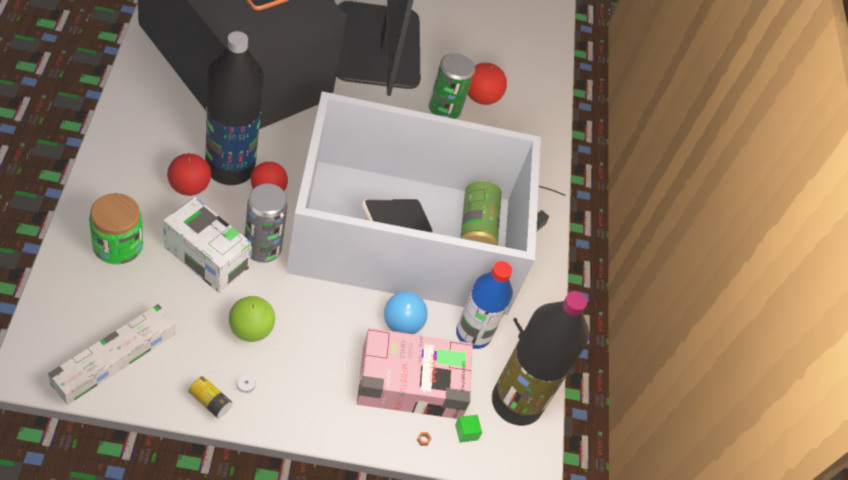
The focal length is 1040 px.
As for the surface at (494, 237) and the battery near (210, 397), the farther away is the surface at (494, 237).
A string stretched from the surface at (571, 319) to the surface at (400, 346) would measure 0.31 m.
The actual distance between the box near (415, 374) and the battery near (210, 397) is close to 0.31 m.
